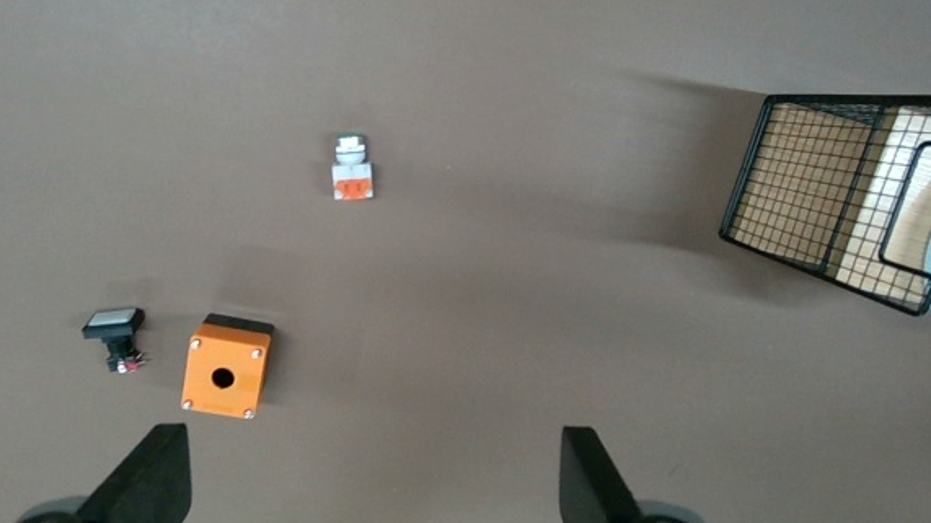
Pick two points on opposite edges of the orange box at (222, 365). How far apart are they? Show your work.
Real span: about 7.4 cm
Endpoints: (188, 359), (265, 373)
Span in pixels = sqrt((265 - 188)^2 + (373 - 359)^2) = 78 px
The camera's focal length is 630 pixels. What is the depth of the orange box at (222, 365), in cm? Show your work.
Depth = focal length * real span / span in pixels = 630 * 7.4 / 78 = 59.8 cm
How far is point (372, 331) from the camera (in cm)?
67.7
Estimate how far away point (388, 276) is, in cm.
66.5
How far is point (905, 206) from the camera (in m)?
0.52
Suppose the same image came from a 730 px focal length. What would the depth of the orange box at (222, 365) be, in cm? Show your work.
Depth = focal length * real span / span in pixels = 730 * 7.4 / 78 = 69.3 cm
